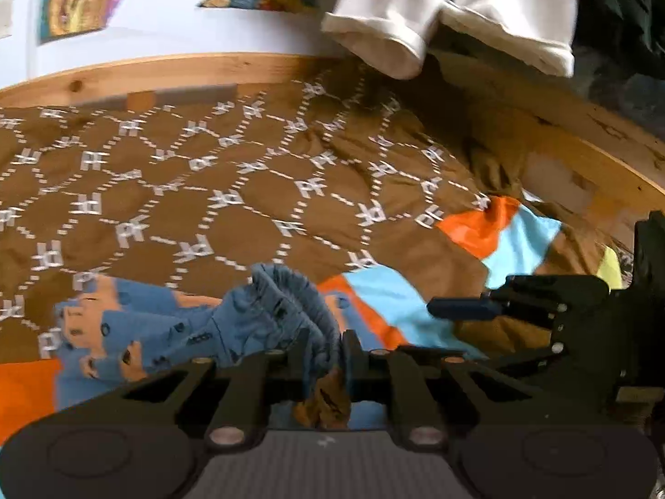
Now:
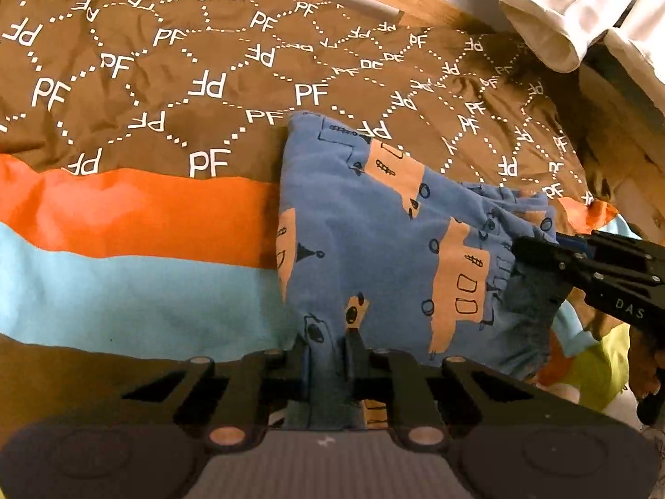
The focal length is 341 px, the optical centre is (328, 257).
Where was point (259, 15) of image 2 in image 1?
[88, 155]
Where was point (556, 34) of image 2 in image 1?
[385, 41]
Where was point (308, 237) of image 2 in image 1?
hidden
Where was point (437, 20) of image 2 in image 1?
[276, 76]
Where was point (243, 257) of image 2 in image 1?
hidden
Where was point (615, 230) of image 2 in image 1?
[521, 225]
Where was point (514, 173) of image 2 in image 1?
[379, 216]
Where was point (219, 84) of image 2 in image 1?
[54, 252]
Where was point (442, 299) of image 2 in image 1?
hidden
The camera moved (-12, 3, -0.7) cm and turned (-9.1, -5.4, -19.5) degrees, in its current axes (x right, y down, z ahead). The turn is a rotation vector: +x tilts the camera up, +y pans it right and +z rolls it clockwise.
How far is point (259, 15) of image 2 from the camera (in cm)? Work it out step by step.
Same point in image 1: (88, 155)
Lens distortion: too large to triangulate
Depth ≈ 34.9 cm
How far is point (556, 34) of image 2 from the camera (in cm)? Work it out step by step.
Same point in image 1: (385, 41)
Lens distortion: too large to triangulate
Depth ≈ 33.3 cm
